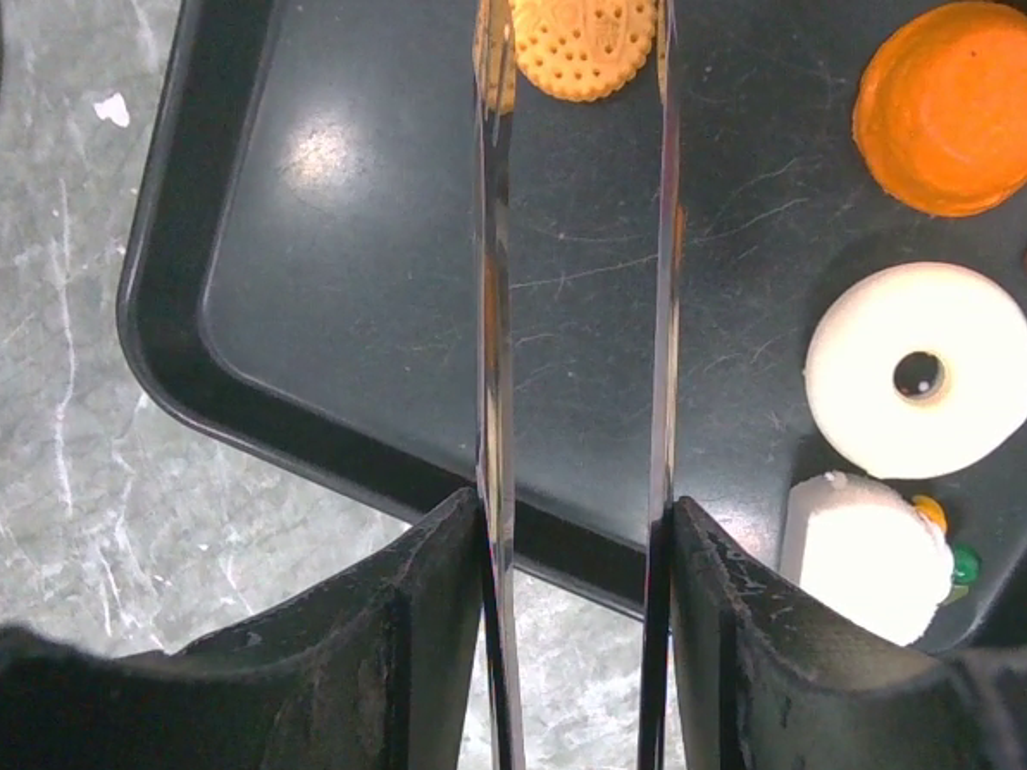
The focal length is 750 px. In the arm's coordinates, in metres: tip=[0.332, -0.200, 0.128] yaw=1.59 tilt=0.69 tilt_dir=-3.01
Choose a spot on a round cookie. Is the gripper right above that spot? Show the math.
Round cookie: pixel (581, 38)
Spot straight below the gripper: (623, 398)
Offset right in the image ≈ -0.013 m
Offset up in the image ≈ 0.115 m
Image right, in the arm's axes = (cos(yaw), sin(yaw)) = (cos(1.59), sin(1.59)) = (-0.019, 1.000)
Image up, in the arm's axes = (-sin(yaw), cos(yaw)) = (-1.000, -0.019)
Move = offset right · image right + offset up · image up = -0.013 · (-0.019, 1.000) + 0.115 · (-1.000, -0.019) = (-0.115, -0.015) m
Target = tip + move = (0.332, -0.200) + (-0.115, -0.015) = (0.217, -0.215) m
Distance to move = √((-0.115)² + (-0.015)²) = 0.116 m
Lined up (within 0.02 m)? 0.116 ≥ 0.02, so no
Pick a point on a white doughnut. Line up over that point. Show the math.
White doughnut: pixel (927, 309)
Spot straight below the gripper: (623, 398)
Offset right in the image ≈ 0.094 m
Offset up in the image ≈ 0.035 m
Image right, in the arm's axes = (cos(yaw), sin(yaw)) = (cos(1.59), sin(1.59)) = (-0.019, 1.000)
Image up, in the arm's axes = (-sin(yaw), cos(yaw)) = (-1.000, -0.019)
Move = offset right · image right + offset up · image up = 0.094 · (-0.019, 1.000) + 0.035 · (-1.000, -0.019) = (-0.037, 0.093) m
Target = tip + move = (0.332, -0.200) + (-0.037, 0.093) = (0.295, -0.107) m
Distance to move = √((-0.037)² + 0.093²) = 0.100 m
Lined up to begin with (within 0.02 m)? 0.100 ≥ 0.02, so no
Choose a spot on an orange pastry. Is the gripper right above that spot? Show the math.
Orange pastry: pixel (962, 111)
Spot straight below the gripper: (623, 398)
Offset right in the image ≈ 0.099 m
Offset up in the image ≈ 0.091 m
Image right, in the arm's axes = (cos(yaw), sin(yaw)) = (cos(1.59), sin(1.59)) = (-0.019, 1.000)
Image up, in the arm's axes = (-sin(yaw), cos(yaw)) = (-1.000, -0.019)
Move = offset right · image right + offset up · image up = 0.099 · (-0.019, 1.000) + 0.091 · (-1.000, -0.019) = (-0.093, 0.097) m
Target = tip + move = (0.332, -0.200) + (-0.093, 0.097) = (0.239, -0.103) m
Distance to move = √((-0.093)² + 0.097²) = 0.134 m
Lined up (within 0.02 m)? 0.134 ≥ 0.02, so no
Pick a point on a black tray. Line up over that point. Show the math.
Black tray: pixel (297, 291)
Spot straight below the gripper: (623, 398)
Offset right in the image ≈ -0.118 m
Offset up in the image ≈ 0.037 m
Image right, in the arm's axes = (cos(yaw), sin(yaw)) = (cos(1.59), sin(1.59)) = (-0.019, 1.000)
Image up, in the arm's axes = (-sin(yaw), cos(yaw)) = (-1.000, -0.019)
Move = offset right · image right + offset up · image up = -0.118 · (-0.019, 1.000) + 0.037 · (-1.000, -0.019) = (-0.035, -0.119) m
Target = tip + move = (0.332, -0.200) + (-0.035, -0.119) = (0.297, -0.319) m
Distance to move = √((-0.035)² + (-0.119)²) = 0.124 m
Lined up to begin with (within 0.02 m)? 0.124 ≥ 0.02, so no
